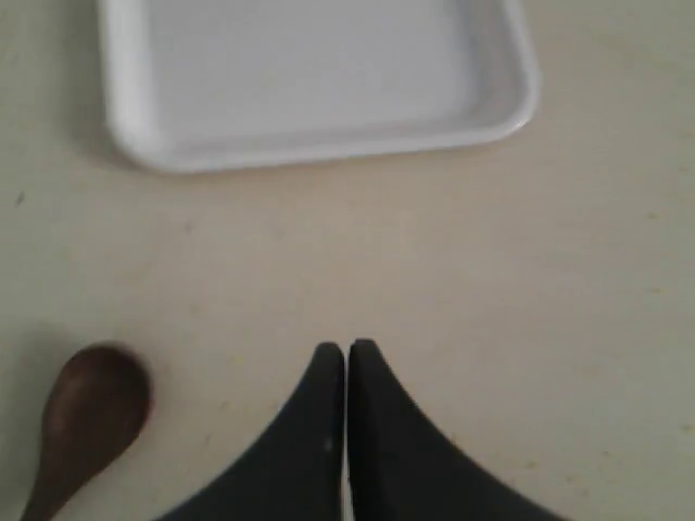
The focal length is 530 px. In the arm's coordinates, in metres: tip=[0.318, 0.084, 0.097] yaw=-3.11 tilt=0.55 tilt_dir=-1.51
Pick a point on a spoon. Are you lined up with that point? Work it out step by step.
Spoon: pixel (98, 406)
Spot straight below the gripper: (342, 362)
Error right in the picture ≈ -0.093 m
Error up in the picture ≈ -0.016 m
Picture right, in the arm's axes = (cos(yaw), sin(yaw)) = (cos(-3.11), sin(-3.11)) = (-1.000, -0.032)
Picture up, in the arm's axes = (-sin(yaw), cos(yaw)) = (0.032, -1.000)
Move = error right · picture right + error up · picture up = -0.093 · (-1.000, -0.032) + (-0.016) · (0.032, -1.000) = (0.092, 0.019) m
Goal = tip + move = (0.318, 0.084) + (0.092, 0.019) = (0.410, 0.103) m
Distance to move = √(0.092² + 0.019²) = 0.094 m
Lined up (within 0.02 m)? 0.094 ≥ 0.02, so no
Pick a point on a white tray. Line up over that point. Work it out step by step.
White tray: pixel (220, 84)
Spot straight below the gripper: (342, 362)
Error right in the picture ≈ -0.059 m
Error up in the picture ≈ 0.128 m
Picture right, in the arm's axes = (cos(yaw), sin(yaw)) = (cos(-3.11), sin(-3.11)) = (-1.000, -0.032)
Picture up, in the arm's axes = (-sin(yaw), cos(yaw)) = (0.032, -1.000)
Move = error right · picture right + error up · picture up = -0.059 · (-1.000, -0.032) + 0.128 · (0.032, -1.000) = (0.063, -0.126) m
Goal = tip + move = (0.318, 0.084) + (0.063, -0.126) = (0.381, -0.042) m
Distance to move = √(0.063² + (-0.126)²) = 0.141 m
Already lined up (within 0.02 m)? 0.141 ≥ 0.02, so no
